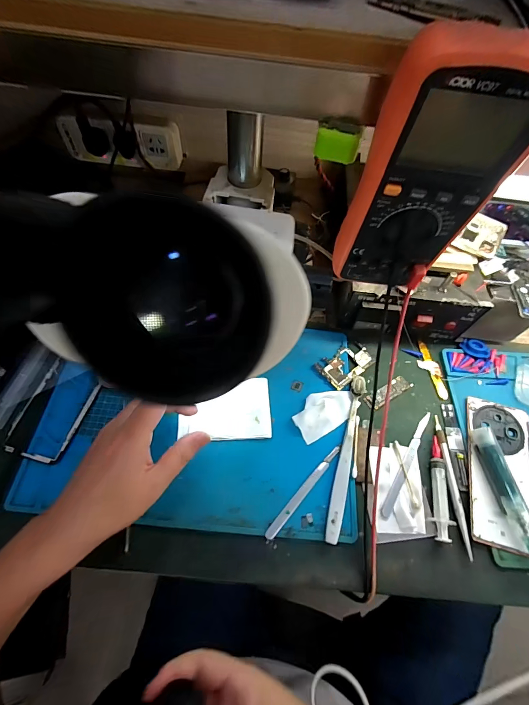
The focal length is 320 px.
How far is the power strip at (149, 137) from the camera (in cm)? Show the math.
Edge pixels: (62, 139), (182, 147)
True size parallel to the image plane ≈ 19.8 cm
Size in the image = √((182 - 62)² + (147 - 139)²) = 120 px
Depth = focal length · true size / size in the image = 320 · 19.8 / 120 = 52.8 cm
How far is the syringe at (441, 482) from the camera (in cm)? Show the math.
Edge pixels: (434, 435), (443, 543)
True size parallel to the image plane ≈ 11.7 cm
Size in the image = √((443 - 434)² + (543 - 435)²) = 108 px
Depth = focal length · true size / size in the image = 320 · 11.7 / 108 = 34.7 cm
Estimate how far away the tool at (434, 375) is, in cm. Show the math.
Edge pixels: (417, 343), (448, 398)
True size parallel to the image plane ≈ 8.4 cm
Size in the image = √((448 - 417)² + (398 - 343)²) = 63 px
Depth = focal length · true size / size in the image = 320 · 8.4 / 63 = 42.7 cm
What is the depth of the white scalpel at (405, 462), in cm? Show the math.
Edge pixels: (427, 412), (383, 518)
True size parallel to the image plane ≈ 12.9 cm
Size in the image = √((427 - 383)² + (518 - 412)²) = 115 px
Depth = focal length · true size / size in the image = 320 · 12.9 / 115 = 35.9 cm
